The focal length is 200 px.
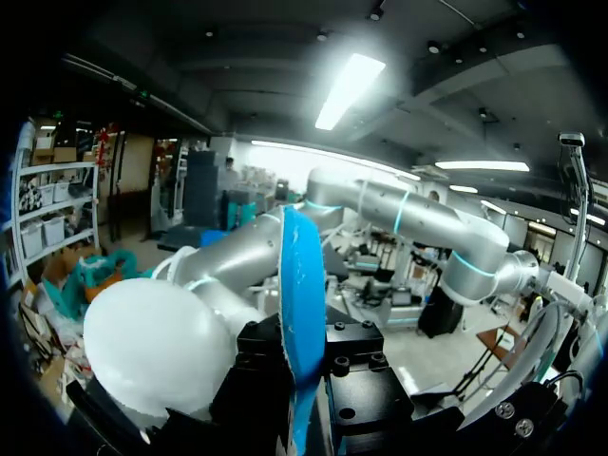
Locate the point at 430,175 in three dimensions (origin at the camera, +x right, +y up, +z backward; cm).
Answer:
(339.5, 163.4, -473.3)

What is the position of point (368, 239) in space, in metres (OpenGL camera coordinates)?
(1.155, -0.125, -3.860)

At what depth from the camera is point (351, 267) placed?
3.251 m

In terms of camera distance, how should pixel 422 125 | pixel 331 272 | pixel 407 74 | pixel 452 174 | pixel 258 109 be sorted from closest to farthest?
pixel 331 272 < pixel 407 74 < pixel 422 125 < pixel 258 109 < pixel 452 174

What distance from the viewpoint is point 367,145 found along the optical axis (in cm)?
473.7

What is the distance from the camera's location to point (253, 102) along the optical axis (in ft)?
11.302

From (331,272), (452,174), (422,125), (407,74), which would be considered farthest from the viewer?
(452,174)

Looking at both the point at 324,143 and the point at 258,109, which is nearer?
the point at 258,109

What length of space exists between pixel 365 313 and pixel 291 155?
4.265m

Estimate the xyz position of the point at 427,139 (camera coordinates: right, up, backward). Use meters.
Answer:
(2.426, 1.936, -3.272)

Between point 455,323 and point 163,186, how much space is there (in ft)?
16.915

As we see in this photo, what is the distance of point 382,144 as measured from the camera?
15.487ft

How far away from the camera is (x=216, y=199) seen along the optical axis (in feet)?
5.271

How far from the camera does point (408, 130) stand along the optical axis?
3.247 metres

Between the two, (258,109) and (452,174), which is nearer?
(258,109)

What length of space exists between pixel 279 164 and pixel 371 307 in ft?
13.625

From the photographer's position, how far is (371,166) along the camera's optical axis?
16.204 feet

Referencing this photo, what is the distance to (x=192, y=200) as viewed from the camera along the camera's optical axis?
156.6 cm

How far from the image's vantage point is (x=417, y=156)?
461.8 centimetres

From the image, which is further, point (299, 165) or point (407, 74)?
point (299, 165)

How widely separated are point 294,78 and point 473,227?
3151mm

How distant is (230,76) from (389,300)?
12.936 ft

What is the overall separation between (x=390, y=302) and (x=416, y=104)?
2.446 m
